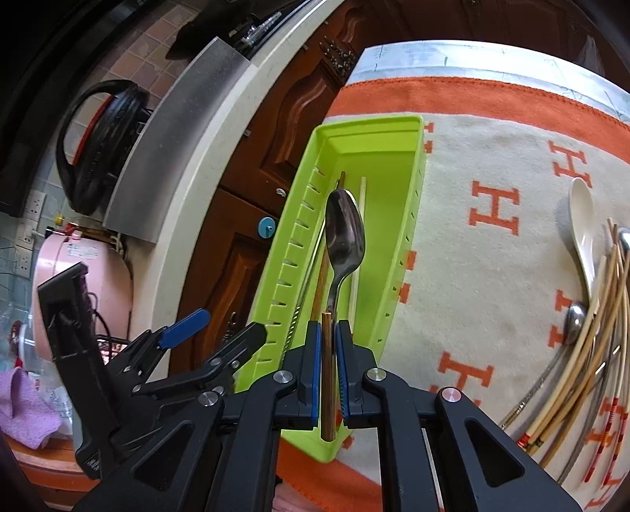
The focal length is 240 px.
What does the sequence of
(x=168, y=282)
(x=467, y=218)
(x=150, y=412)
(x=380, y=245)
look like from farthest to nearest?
(x=168, y=282) > (x=380, y=245) > (x=467, y=218) > (x=150, y=412)

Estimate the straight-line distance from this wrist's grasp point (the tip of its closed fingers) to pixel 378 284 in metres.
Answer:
0.092

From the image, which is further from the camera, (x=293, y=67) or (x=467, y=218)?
(x=293, y=67)

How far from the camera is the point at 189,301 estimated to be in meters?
0.313

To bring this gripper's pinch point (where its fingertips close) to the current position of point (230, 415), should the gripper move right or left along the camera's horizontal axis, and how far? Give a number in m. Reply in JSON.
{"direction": "left", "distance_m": 0.032}

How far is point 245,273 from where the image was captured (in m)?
0.394

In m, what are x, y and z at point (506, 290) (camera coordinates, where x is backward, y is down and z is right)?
(-0.149, 0.015, 0.140)

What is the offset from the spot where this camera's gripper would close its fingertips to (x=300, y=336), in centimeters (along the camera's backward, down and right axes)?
(-10.7, 3.0, -2.7)

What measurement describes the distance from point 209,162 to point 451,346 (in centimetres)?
33.5

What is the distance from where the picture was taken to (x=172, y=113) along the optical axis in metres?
0.237

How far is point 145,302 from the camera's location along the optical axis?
27.2 cm

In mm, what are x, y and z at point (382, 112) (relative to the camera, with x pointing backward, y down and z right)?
(-243, -194, 68)

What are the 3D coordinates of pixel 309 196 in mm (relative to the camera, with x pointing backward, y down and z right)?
(-238, -76, -17)

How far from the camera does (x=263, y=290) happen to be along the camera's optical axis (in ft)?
0.712

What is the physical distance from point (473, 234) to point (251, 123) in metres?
0.336

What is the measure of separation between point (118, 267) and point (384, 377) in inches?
17.87

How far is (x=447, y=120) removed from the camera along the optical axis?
0.198m

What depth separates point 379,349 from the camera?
0.178m

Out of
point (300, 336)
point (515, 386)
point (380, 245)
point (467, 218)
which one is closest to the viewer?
point (515, 386)

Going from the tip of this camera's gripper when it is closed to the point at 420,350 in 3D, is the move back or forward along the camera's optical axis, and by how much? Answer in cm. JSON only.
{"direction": "forward", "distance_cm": 4.8}

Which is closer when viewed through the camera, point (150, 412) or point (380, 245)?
point (150, 412)

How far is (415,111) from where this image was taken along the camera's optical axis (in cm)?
22.0

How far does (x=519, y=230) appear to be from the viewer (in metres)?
0.149

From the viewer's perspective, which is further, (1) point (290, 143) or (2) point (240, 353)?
(1) point (290, 143)

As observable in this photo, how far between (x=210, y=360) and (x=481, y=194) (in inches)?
9.58

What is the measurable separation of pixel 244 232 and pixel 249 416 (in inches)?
13.55

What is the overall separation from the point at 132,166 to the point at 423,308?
14.85 inches
